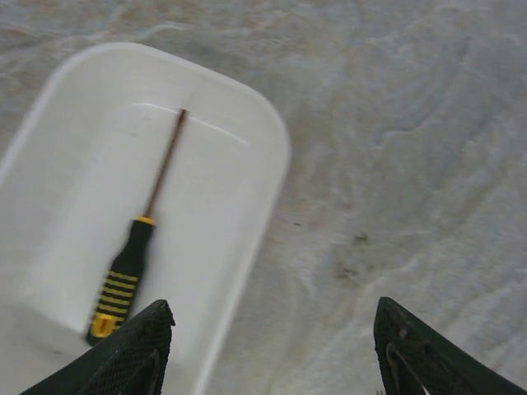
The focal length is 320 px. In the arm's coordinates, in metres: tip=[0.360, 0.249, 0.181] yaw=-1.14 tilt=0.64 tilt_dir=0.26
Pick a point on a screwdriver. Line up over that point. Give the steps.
Screwdriver: at (112, 309)
Spot straight below the gripper: (245, 278)
Gap right in the picture ≈ -0.093 m
Gap up in the picture ≈ -0.019 m
Picture right, in the arm's axes = (cos(yaw), sin(yaw)) = (cos(-1.14), sin(-1.14)) = (0.418, -0.909)
Picture up, in the arm's axes = (-sin(yaw), cos(yaw)) = (0.909, 0.418)
Move = gap right · picture right + gap up · picture up = -0.093 · (0.418, -0.909) + (-0.019) · (0.909, 0.418) = (-0.056, 0.077) m
Target = tip + move = (0.360, 0.249) + (-0.056, 0.077) = (0.304, 0.326) m
Distance to move = √((-0.056)² + 0.077²) = 0.095 m
Already lined up (within 0.02 m)? 0.095 ≥ 0.02, so no
